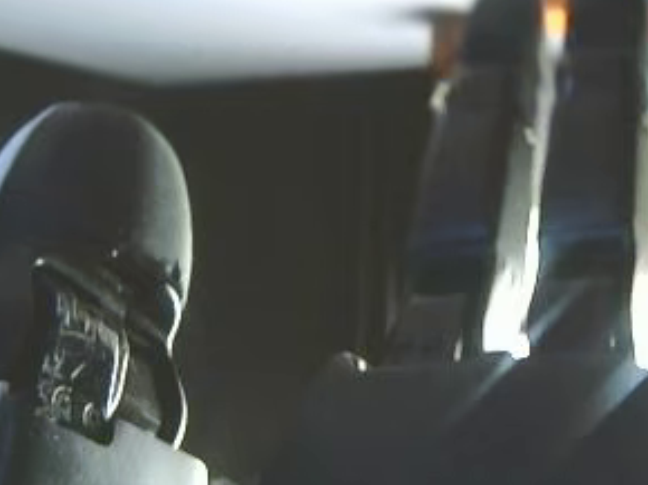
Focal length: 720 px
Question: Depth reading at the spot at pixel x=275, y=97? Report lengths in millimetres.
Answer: The depth is 881 mm.

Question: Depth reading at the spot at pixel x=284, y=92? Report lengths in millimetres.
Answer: The depth is 870 mm.

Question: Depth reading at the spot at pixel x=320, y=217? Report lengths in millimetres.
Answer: The depth is 883 mm.

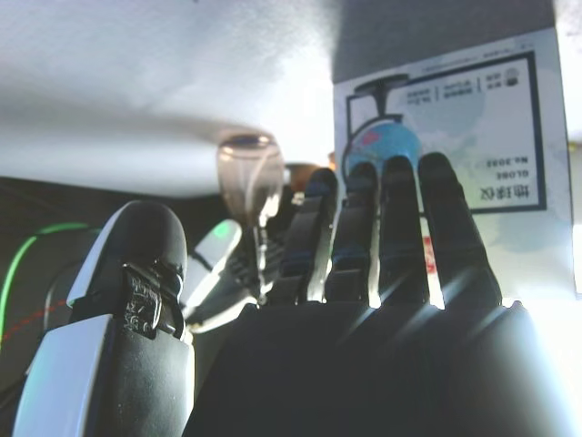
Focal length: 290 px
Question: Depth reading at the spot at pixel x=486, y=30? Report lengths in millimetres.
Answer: The depth is 175 mm.

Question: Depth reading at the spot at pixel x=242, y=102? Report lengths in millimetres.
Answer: The depth is 264 mm.

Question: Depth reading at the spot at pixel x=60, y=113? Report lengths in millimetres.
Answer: The depth is 276 mm.

